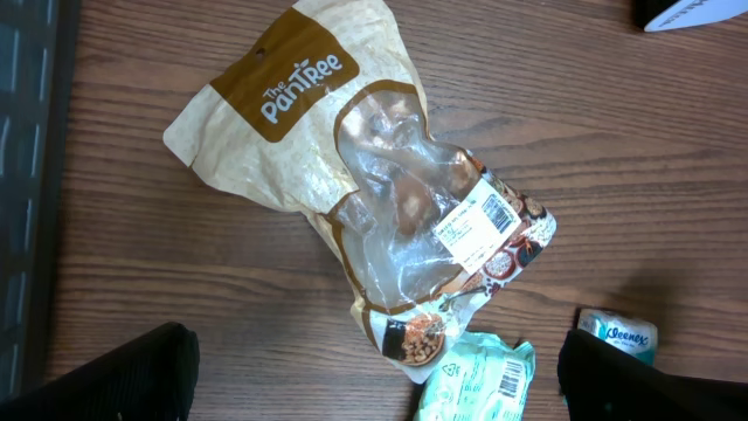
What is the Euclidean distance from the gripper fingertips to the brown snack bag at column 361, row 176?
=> 0.141 m
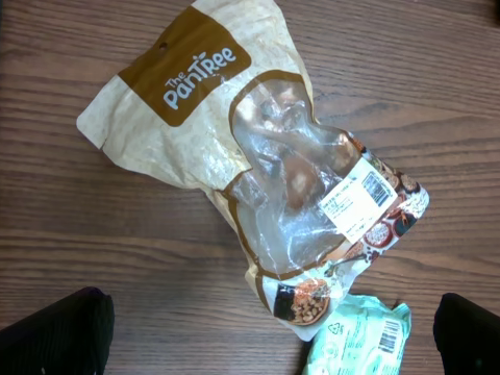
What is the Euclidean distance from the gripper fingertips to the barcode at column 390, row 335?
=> 0.208 m
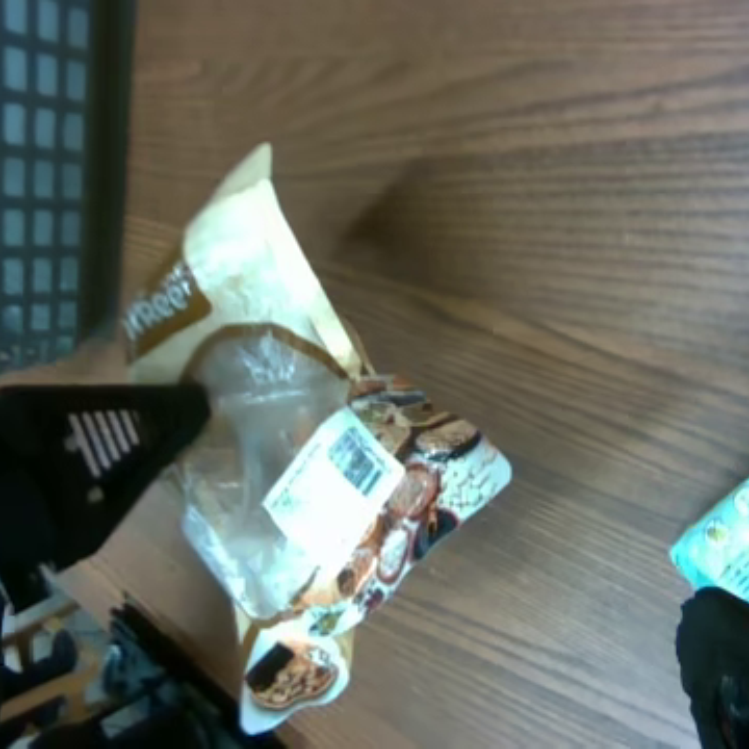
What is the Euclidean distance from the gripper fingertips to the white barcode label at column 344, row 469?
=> 0.138 m
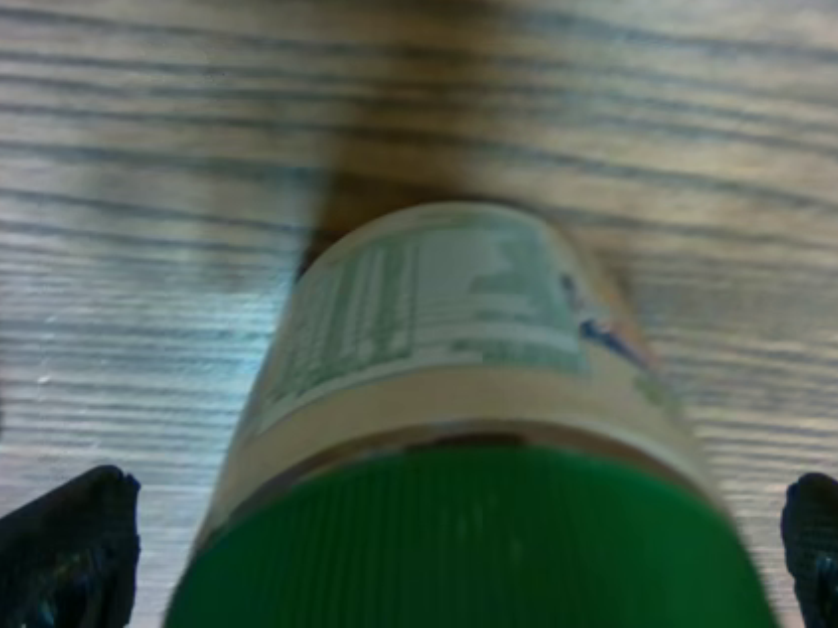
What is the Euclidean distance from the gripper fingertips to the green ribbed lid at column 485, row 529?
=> 0.052 m
